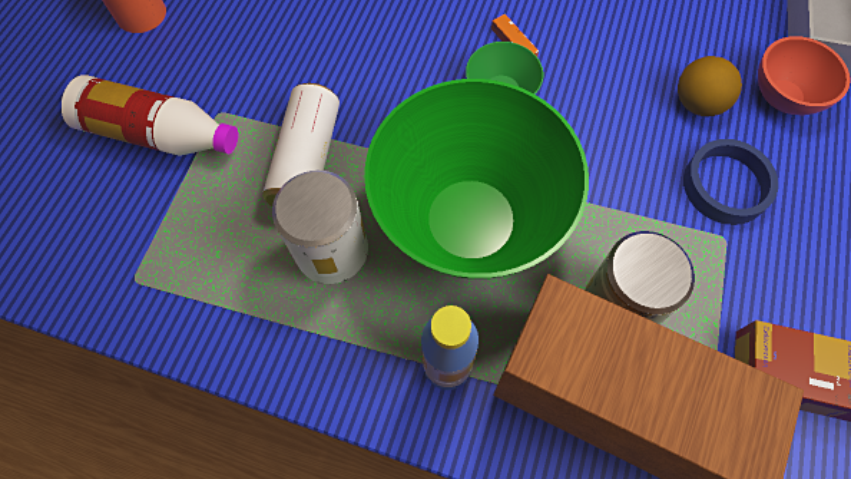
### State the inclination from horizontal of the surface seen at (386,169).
67°

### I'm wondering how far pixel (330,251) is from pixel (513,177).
214 mm

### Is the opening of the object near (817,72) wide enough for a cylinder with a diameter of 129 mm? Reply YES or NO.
NO

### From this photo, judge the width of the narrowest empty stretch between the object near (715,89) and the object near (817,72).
24 mm

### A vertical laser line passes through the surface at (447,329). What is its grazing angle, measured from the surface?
90°

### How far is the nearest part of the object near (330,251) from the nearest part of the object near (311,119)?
6 mm

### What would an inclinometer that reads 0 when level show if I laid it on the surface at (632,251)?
0°

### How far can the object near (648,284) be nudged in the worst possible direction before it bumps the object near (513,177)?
35 mm

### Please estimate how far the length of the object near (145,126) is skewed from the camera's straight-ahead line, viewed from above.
72°

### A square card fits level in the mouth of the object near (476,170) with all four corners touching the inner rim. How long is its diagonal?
194 mm

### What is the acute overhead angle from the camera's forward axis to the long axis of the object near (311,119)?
10°

